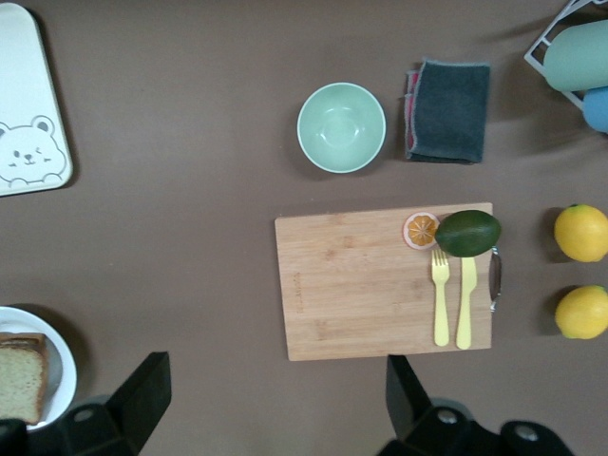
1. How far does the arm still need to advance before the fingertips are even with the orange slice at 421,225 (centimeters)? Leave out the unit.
39.4
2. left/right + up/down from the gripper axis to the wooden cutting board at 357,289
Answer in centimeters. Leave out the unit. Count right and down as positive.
9.6, 8.3
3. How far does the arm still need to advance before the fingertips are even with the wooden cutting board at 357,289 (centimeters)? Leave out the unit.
40.9
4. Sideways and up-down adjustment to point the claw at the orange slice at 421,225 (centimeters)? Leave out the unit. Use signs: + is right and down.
18.8, -2.0
